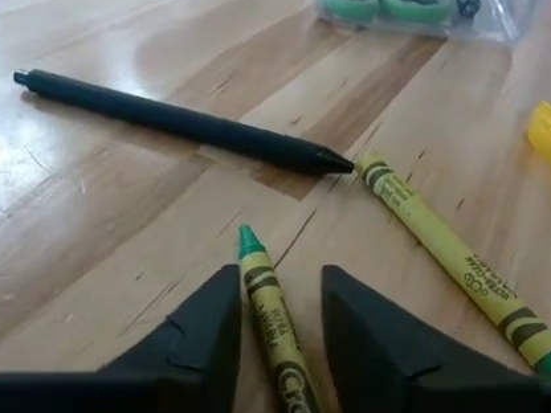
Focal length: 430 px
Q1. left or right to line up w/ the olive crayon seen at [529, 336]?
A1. Right!

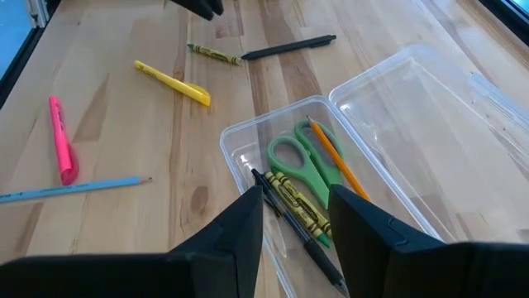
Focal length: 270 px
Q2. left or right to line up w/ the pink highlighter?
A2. Left!

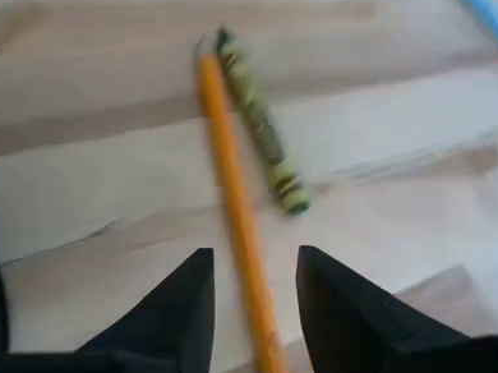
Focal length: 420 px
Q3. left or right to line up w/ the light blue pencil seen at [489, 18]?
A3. Right!

